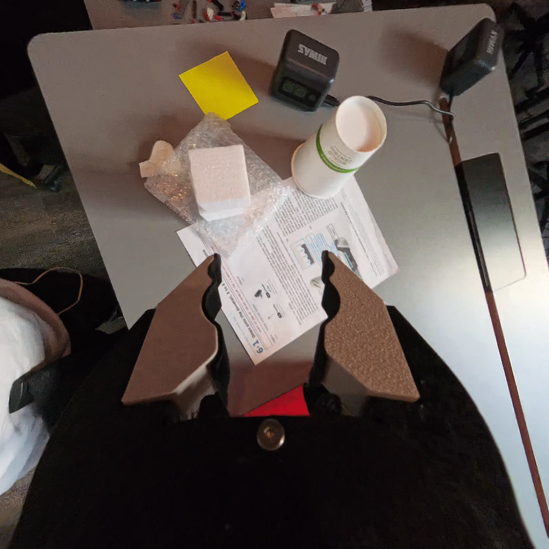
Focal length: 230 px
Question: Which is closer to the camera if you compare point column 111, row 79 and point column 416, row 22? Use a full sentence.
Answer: Between point column 416, row 22 and point column 111, row 79, the nearer to the camera turns out to be point column 111, row 79.

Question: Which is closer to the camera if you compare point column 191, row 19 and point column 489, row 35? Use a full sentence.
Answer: Between point column 489, row 35 and point column 191, row 19, the nearer to the camera turns out to be point column 489, row 35.

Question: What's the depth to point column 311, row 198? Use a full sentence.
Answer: Relative to the camera, point column 311, row 198 sits at a depth of 35 cm.

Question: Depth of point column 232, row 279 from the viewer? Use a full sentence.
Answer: Along the camera's viewing axis, point column 232, row 279 is 32 cm out.

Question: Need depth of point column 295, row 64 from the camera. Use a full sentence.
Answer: From the lens, point column 295, row 64 is about 28 cm away.

